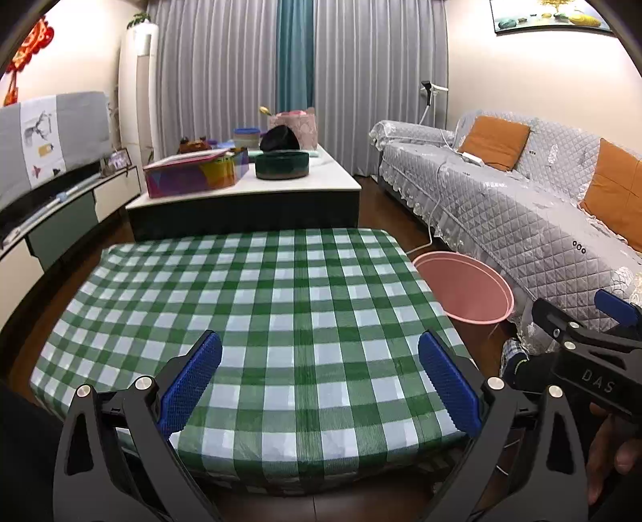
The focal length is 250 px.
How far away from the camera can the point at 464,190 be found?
0.84 m

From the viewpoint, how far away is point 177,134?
6.113ft

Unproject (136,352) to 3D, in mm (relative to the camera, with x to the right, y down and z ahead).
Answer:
(-255, 124, 253)

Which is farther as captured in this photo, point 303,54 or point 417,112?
point 417,112

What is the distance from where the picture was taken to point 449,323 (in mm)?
317

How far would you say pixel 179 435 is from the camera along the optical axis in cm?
17.3

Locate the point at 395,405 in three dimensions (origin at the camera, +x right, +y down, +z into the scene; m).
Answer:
(0.078, 0.151, 0.220)

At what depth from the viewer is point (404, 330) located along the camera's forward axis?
1.025 feet

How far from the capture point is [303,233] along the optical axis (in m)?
0.55

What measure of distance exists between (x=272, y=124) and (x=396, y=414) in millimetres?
1073

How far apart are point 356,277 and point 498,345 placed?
2.025 feet

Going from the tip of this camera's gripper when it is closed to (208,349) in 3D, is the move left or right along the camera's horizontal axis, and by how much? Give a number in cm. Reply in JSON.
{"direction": "left", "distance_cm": 4.9}

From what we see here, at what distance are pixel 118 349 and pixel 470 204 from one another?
3.573ft

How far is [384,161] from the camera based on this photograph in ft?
5.58

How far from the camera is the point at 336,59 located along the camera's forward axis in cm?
170.3

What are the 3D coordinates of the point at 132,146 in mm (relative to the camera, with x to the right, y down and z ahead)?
(-1510, -919, 1379)

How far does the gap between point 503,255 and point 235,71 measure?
7.899ft

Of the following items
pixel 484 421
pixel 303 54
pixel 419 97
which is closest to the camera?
pixel 484 421

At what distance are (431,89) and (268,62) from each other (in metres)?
1.51

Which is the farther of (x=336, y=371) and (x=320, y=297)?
(x=320, y=297)

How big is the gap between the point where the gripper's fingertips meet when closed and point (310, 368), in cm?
15.9

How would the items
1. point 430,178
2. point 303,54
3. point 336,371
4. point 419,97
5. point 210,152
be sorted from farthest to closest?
1. point 419,97
2. point 303,54
3. point 430,178
4. point 210,152
5. point 336,371

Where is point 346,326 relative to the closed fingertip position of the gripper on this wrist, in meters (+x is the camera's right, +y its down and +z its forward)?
(0.034, 0.051, 0.190)

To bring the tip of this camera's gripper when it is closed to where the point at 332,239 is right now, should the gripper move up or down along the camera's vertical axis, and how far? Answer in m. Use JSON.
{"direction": "up", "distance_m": 0.081}

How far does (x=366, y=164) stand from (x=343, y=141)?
1.086ft

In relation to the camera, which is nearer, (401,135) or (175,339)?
(175,339)

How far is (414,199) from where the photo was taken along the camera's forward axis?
1.29m
